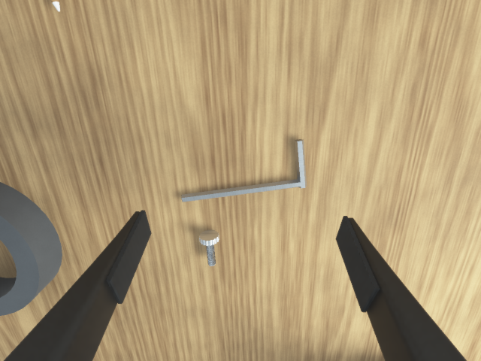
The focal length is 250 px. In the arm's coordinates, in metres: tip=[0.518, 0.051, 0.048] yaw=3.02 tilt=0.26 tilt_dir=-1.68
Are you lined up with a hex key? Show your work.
Hex key: pixel (259, 187)
Spot straight below the gripper: (244, 184)
Error right in the picture ≈ 0.010 m
Error up in the picture ≈ 0.000 m
Picture right, in the arm's axes = (cos(yaw), sin(yaw)) = (cos(3.02), sin(3.02)) = (-0.993, 0.121)
Picture up, in the arm's axes = (-sin(yaw), cos(yaw)) = (-0.121, -0.993)
Move = error right × picture right + error up × picture up = 0.010 × (-0.993, 0.121) + 0.000 × (-0.121, -0.993) = (-0.010, 0.001) m
Target = tip + move = (0.518, 0.051) + (-0.010, 0.001) = (0.508, 0.052) m
Distance to move = √((-0.010)² + 0.001²) = 0.010 m
Lined up (within 0.02 m)? 0.010 < 0.02, so yes
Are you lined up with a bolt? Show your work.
Bolt: pixel (210, 241)
Spot straight below the gripper: (244, 184)
Error right in the picture ≈ -0.023 m
Error up in the picture ≈ -0.038 m
Picture right, in the arm's axes = (cos(yaw), sin(yaw)) = (cos(3.02), sin(3.02)) = (-0.993, 0.121)
Picture up, in the arm's axes = (-sin(yaw), cos(yaw)) = (-0.121, -0.993)
Move = error right × picture right + error up × picture up = -0.023 × (-0.993, 0.121) + (-0.038) × (-0.121, -0.993) = (0.027, 0.035) m
Target = tip + move = (0.518, 0.051) + (0.027, 0.035) = (0.545, 0.086) m
Distance to move = √(0.027² + 0.035²) = 0.044 m
Lined up (within 0.02 m)? 0.044 ≥ 0.02, so no
